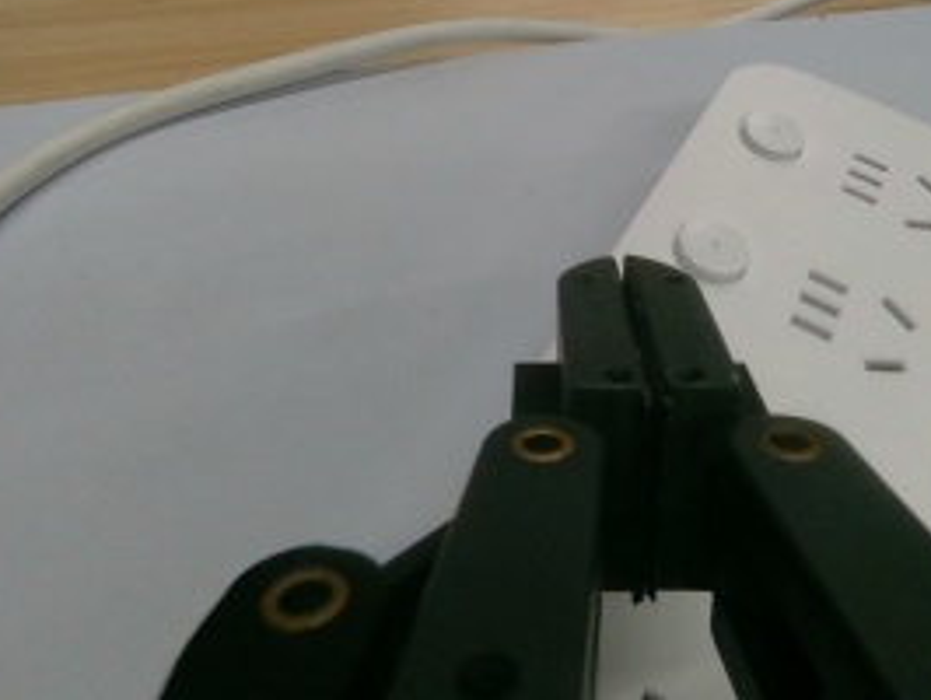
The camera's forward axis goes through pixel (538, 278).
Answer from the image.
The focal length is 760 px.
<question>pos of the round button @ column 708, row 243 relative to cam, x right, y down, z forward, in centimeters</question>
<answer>[3.3, -0.7, 14.6]</answer>
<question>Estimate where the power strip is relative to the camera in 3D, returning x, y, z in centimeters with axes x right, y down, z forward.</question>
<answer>[5.9, -1.6, 16.1]</answer>
